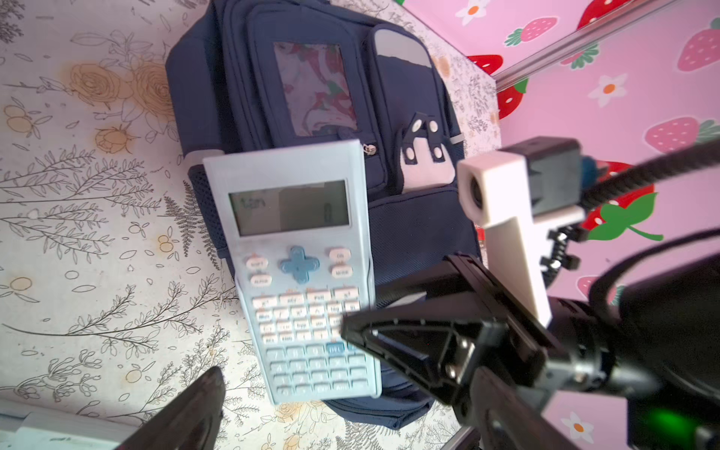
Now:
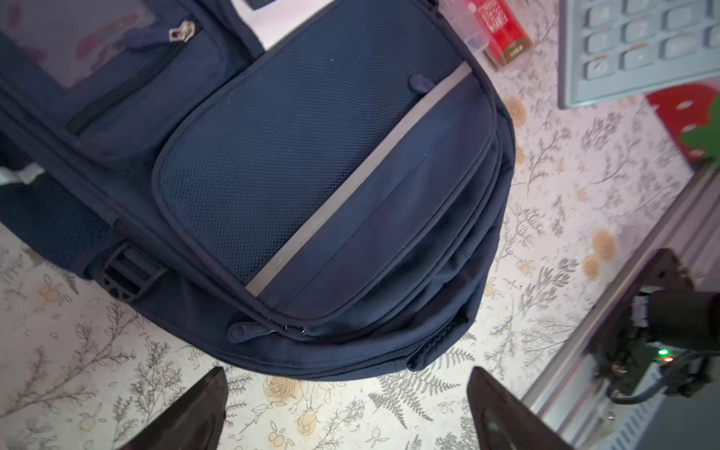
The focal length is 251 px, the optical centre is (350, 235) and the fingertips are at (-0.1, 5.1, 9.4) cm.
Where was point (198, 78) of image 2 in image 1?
[370, 182]
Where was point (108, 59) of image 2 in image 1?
[323, 133]
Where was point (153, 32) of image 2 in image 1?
[355, 138]
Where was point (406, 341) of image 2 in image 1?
[402, 407]
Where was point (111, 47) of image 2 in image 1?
[328, 127]
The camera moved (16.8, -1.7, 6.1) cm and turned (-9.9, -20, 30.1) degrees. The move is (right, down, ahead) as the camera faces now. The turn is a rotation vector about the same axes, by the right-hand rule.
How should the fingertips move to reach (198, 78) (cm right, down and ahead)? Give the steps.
Same point in image 1: (370, 182)
Lens distortion: small
Without the rotation = (370, 182) rotated by (9.9, 20, -30.1) degrees = (417, 102)
Disparity in x = 417 - 198 = 219 px
Pixels from centre = 417 - 350 = 67 px
Depth = (focal length * move right - pixels from centre * move ahead) / disparity = (251 * 16.8 - 67 * 6.1) / 219 = (4216.8 - 408.7) / 219 = 3808.1 / 219 = 17.4 cm
Right of the camera ≈ -10.5 cm
Down from the camera ≈ -10.2 cm
Offset = (right, down, depth) - fingertips = (-10.5, -10.2, 17.4) - (-0.1, 5.1, 9.4) = (-10.4, -15.3, 8.0) cm
Would the fingertips close on that exact spot? no
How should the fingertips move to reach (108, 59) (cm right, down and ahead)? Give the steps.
Same point in image 1: (323, 133)
Lens distortion: small
Without the rotation = (323, 133) rotated by (9.9, 20, -30.1) degrees = (346, 89)
Disparity in x = 346 - 108 = 238 px
Pixels from centre = 346 - 350 = -4 px
Depth = (focal length * move right - pixels from centre * move ahead) / disparity = (251 * 16.8 - (-4) * 6.1) / 238 = (4216.8 - (-24.4)) / 238 = 4241.2 / 238 = 17.8 cm
Right of the camera ≈ -17.1 cm
Down from the camera ≈ -11.7 cm
Offset = (right, down, depth) - fingertips = (-17.1, -11.7, 17.8) - (-0.1, 5.1, 9.4) = (-17.0, -16.8, 8.4) cm
Would the fingertips close on that exact spot? no
